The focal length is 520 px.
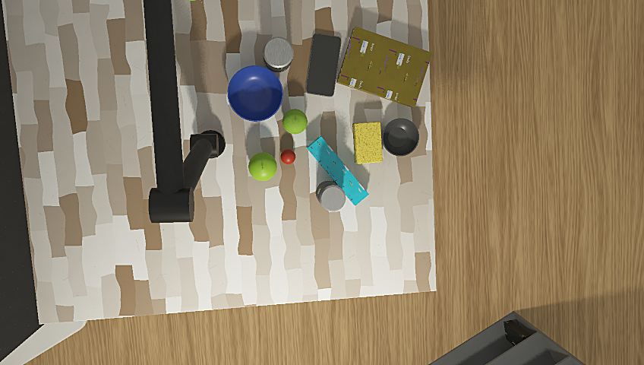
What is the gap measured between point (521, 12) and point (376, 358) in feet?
5.567

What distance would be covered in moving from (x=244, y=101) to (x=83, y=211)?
1.667 ft

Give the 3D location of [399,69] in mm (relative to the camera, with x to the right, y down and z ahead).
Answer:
(202, -296, 1368)

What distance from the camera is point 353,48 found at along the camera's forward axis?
1.350 metres

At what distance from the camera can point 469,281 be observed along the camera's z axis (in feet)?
7.944

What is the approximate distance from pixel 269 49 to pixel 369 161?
38.6 cm

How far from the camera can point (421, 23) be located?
139.1 cm

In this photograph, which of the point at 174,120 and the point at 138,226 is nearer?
the point at 174,120

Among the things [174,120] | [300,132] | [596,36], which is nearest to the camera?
[174,120]

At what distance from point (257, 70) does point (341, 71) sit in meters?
0.218

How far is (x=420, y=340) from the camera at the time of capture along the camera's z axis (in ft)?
7.963

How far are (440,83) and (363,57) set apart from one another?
3.449 feet

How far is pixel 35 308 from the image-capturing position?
1.359 meters

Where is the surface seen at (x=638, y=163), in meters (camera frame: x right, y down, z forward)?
(1.484, -0.091, 2.442)

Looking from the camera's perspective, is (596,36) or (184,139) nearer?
(184,139)

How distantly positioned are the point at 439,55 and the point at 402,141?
1038mm

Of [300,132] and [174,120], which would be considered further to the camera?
[300,132]

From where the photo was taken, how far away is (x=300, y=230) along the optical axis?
4.646ft

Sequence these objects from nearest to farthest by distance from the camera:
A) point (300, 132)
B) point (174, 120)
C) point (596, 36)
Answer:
point (174, 120)
point (300, 132)
point (596, 36)

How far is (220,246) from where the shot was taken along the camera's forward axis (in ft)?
4.592

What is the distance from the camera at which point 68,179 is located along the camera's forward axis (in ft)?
4.410

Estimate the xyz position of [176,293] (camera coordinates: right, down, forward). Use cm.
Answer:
(-39.1, 29.9, 140.1)

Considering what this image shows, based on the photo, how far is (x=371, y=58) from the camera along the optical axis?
4.454 feet
